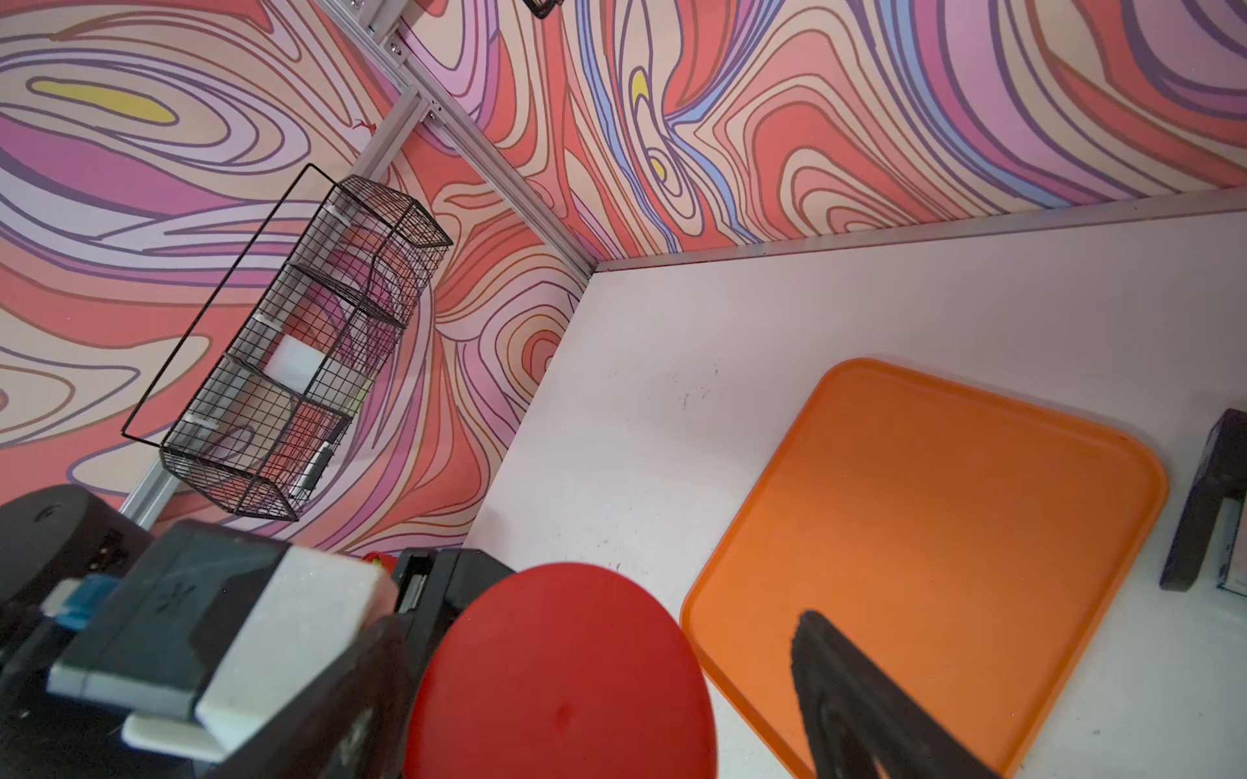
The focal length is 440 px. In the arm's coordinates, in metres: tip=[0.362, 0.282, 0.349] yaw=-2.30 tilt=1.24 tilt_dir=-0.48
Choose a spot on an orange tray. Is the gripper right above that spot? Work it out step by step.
Orange tray: pixel (910, 527)
Where the gripper would land: (605, 637)
Offset right in the picture ≈ 0.065 m
Offset up in the picture ≈ 0.124 m
Picture right, in the arm's axes = (cos(yaw), sin(yaw)) = (cos(-2.30), sin(-2.30)) = (-0.666, -0.746)
Picture up, in the arm's axes = (-sin(yaw), cos(yaw)) = (0.746, -0.666)
Move = offset right * picture right + offset up * picture up = 0.065 * (-0.666, -0.746) + 0.124 * (0.746, -0.666) = (0.049, -0.131) m
Target = tip + move = (0.362, 0.282) + (0.049, -0.131) = (0.411, 0.151) m
Distance to move = sqrt(0.049^2 + (-0.131)^2) = 0.140 m
Lined up (within 0.02 m)? 0.140 >= 0.02, so no
